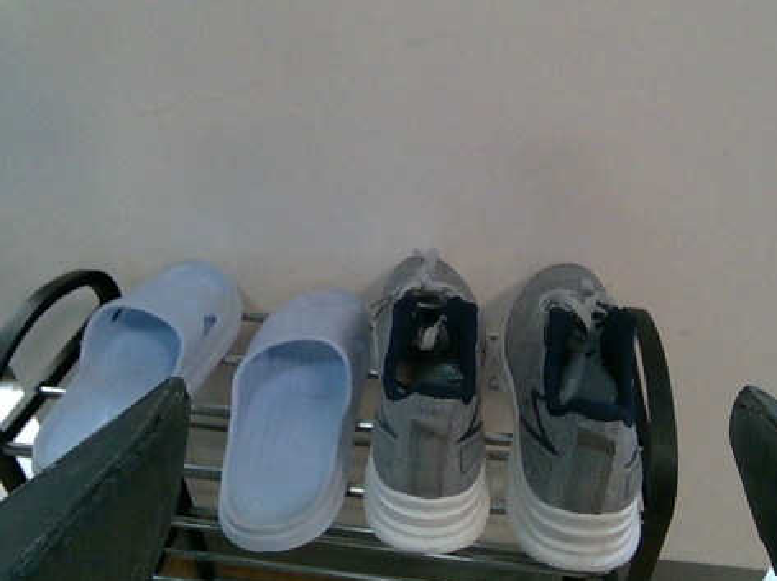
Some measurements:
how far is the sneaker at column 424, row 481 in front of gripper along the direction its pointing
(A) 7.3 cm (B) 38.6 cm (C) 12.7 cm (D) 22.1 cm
D
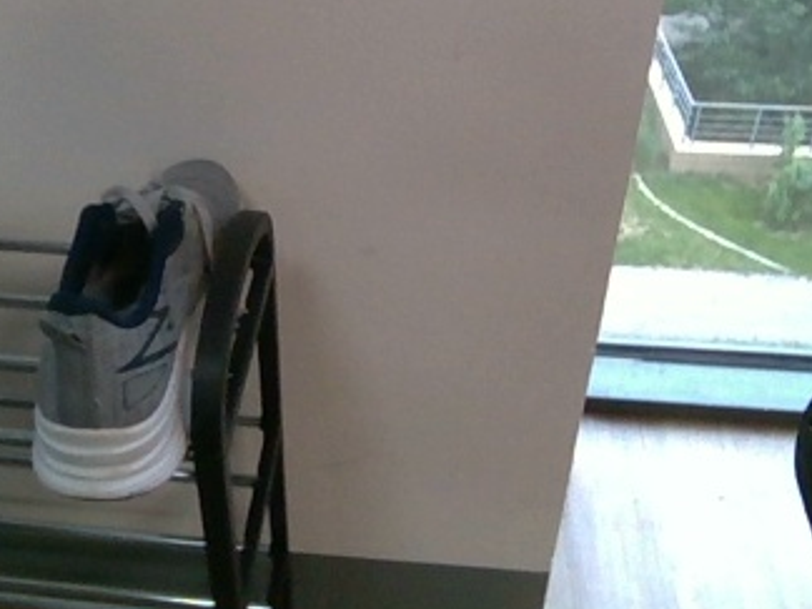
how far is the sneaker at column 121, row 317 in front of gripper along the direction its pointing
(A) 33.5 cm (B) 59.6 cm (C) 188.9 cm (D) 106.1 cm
A
